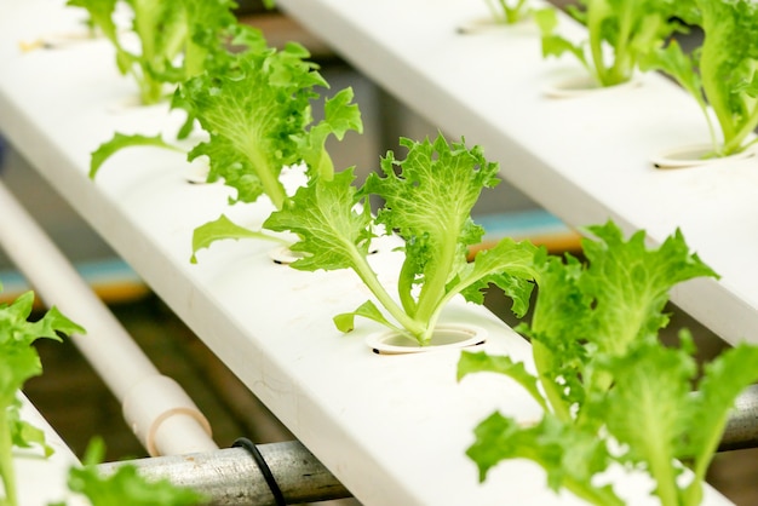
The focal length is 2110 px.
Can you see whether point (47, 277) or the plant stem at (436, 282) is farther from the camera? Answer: The farther one is point (47, 277).
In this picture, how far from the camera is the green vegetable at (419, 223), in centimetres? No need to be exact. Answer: The depth is 89 centimetres.
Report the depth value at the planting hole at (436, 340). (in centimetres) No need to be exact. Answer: Estimated at 91 centimetres.
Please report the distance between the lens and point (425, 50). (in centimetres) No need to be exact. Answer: Maybe 130 centimetres.
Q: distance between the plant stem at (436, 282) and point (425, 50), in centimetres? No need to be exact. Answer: Best guess: 42 centimetres.
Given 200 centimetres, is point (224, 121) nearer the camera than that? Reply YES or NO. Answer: YES
